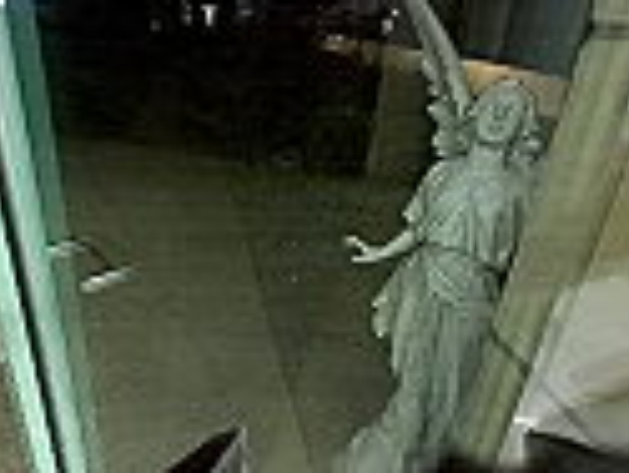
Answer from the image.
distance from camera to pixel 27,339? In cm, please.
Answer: 78
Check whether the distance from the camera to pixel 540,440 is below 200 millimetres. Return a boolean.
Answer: true
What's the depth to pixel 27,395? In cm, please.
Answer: 88
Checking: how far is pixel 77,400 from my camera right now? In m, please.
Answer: 0.98
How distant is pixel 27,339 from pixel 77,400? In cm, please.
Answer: 27
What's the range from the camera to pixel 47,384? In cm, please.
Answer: 90
